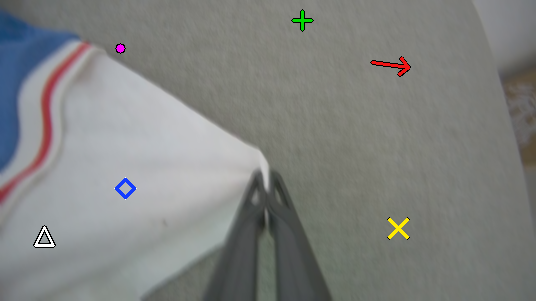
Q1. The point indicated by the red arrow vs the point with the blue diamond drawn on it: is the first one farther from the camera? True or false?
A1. True.

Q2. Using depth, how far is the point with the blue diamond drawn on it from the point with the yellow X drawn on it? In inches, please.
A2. 6.7 in.

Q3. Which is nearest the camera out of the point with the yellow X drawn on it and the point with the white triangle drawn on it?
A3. The point with the white triangle drawn on it.

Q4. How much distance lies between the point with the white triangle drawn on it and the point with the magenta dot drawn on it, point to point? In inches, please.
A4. 4.3 in.

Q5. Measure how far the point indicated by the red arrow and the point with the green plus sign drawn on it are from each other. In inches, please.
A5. 3.8 in.

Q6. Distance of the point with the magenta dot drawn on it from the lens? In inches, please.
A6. 4.8 in.

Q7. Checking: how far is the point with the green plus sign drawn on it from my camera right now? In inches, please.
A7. 6.1 in.

